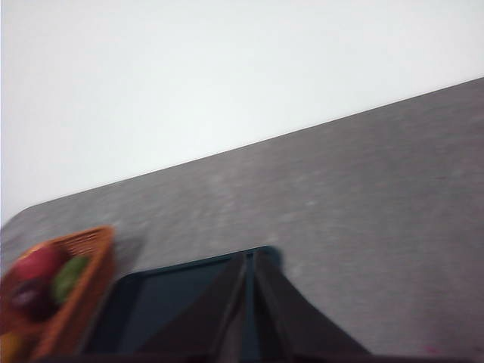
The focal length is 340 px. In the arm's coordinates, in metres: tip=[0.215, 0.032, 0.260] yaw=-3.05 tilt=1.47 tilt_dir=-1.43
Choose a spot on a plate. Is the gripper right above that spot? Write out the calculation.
Plate: at (166, 302)
Going straight down, the gripper lands: below the image
Offset right in the image ≈ -0.208 m
Offset up in the image ≈ 0.238 m
Image right, in the arm's axes = (cos(yaw), sin(yaw)) = (cos(-3.05), sin(-3.05)) = (-0.996, -0.091)
Image up, in the arm's axes = (-sin(yaw), cos(yaw)) = (0.091, -0.996)
Move = offset right × image right + offset up × image up = -0.208 × (-0.996, -0.091) + 0.238 × (0.091, -0.996) = (0.229, -0.218) m
Target = tip + move = (0.215, 0.032) + (0.229, -0.218) = (0.444, -0.186) m
Length of the move = √(0.229² + (-0.218)²) = 0.316 m
Lined up (within 0.02 m)? 0.316 ≥ 0.02, so no
